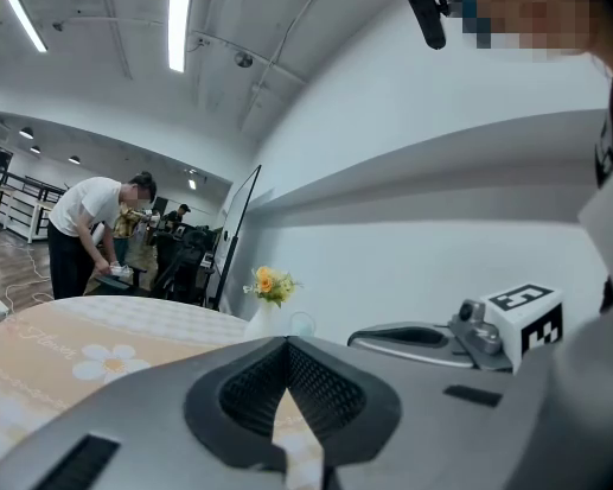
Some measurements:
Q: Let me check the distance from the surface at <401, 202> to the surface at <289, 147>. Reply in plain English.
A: Looks like 99.2 centimetres.
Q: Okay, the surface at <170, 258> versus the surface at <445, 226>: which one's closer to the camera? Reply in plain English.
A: The surface at <445, 226> is nearer.
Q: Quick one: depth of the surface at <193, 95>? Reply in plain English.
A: Maybe 195.2 centimetres.
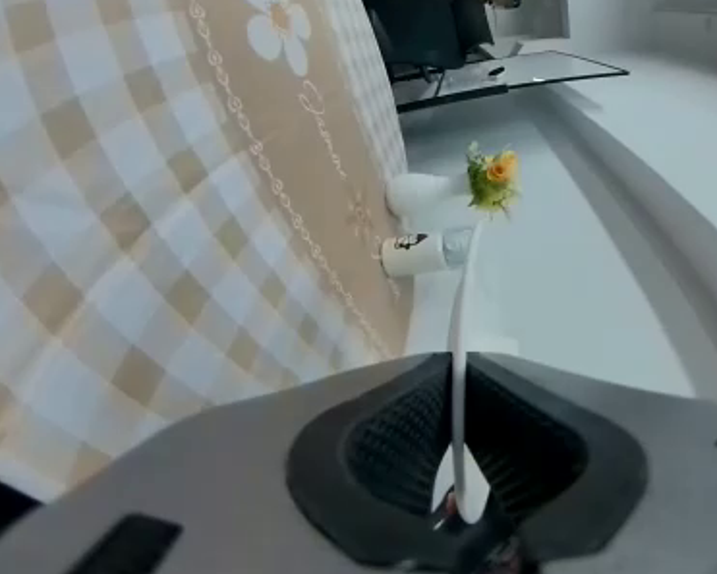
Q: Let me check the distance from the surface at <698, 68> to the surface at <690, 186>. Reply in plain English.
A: Looks like 183.8 centimetres.
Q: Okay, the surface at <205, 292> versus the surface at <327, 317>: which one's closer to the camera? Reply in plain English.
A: The surface at <205, 292> is nearer.
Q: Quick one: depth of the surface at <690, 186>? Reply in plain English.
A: Maybe 38.4 centimetres.
